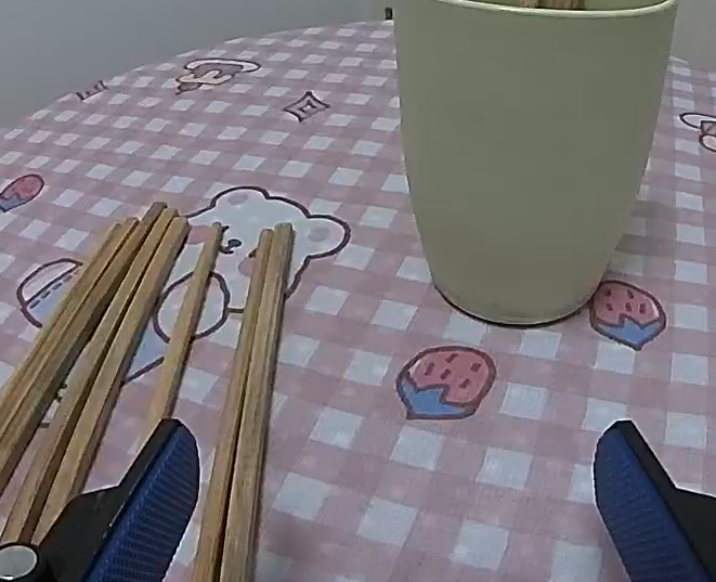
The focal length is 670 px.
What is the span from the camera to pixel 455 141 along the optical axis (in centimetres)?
16.6

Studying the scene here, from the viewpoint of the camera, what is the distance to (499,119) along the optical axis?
0.507 ft

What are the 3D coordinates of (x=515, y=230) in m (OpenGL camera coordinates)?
(0.042, 0.016, -0.176)

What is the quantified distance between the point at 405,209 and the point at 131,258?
0.352ft

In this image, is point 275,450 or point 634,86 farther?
point 275,450

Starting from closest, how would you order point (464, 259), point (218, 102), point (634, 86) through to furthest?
1. point (634, 86)
2. point (464, 259)
3. point (218, 102)

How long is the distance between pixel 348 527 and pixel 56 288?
5.90 inches

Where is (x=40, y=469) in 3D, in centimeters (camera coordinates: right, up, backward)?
(-9.2, -5.2, -17.4)

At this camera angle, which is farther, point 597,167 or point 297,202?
point 297,202

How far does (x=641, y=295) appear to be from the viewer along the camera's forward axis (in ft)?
0.694

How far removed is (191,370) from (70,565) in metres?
0.129

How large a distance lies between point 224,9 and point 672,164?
1.493m

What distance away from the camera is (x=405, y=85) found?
0.174m

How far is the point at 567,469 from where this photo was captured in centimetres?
16.5

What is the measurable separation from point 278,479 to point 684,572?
0.380 feet

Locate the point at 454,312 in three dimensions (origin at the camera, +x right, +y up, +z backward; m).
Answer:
(0.031, -0.007, -0.215)

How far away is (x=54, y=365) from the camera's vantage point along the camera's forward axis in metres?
0.206

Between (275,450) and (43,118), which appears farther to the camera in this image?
(43,118)

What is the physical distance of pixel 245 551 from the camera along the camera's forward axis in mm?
154

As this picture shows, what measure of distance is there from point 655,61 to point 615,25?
2.0 cm

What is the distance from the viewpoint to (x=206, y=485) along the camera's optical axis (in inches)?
6.75

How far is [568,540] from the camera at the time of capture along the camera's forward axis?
0.150 meters

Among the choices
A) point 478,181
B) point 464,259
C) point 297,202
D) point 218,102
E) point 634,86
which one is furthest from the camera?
point 218,102
